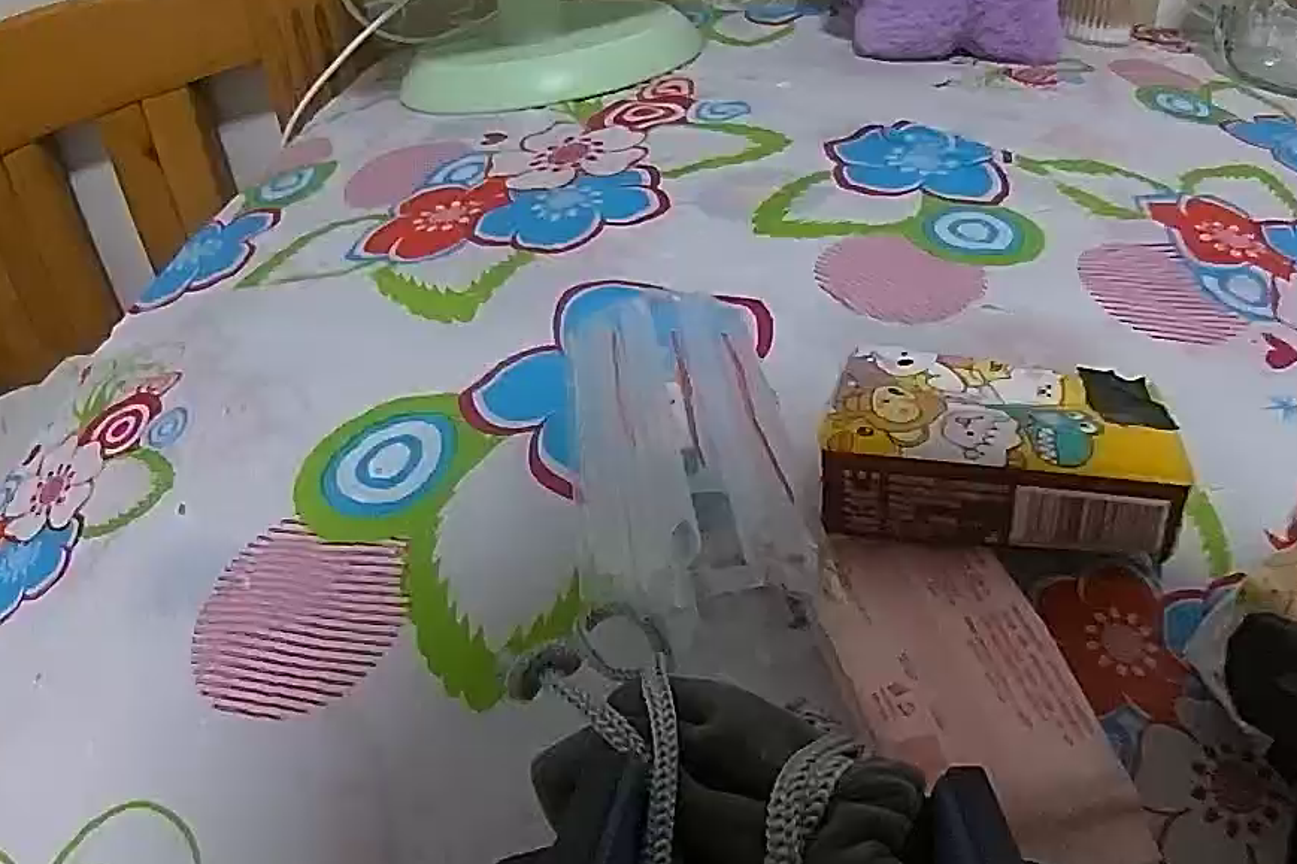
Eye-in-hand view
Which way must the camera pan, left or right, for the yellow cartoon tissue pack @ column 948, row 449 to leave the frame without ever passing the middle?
Left
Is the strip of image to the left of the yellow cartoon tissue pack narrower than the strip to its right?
No
